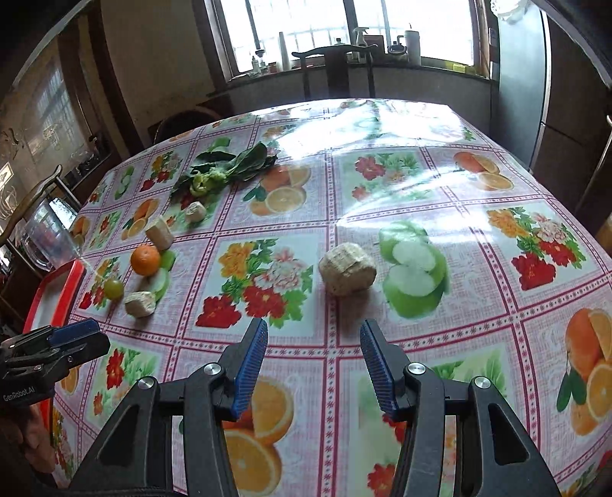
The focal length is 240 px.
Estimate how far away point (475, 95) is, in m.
0.915
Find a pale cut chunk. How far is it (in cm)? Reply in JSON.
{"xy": [347, 274], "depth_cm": 14.4}
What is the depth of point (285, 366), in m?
0.140
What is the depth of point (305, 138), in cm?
31.2
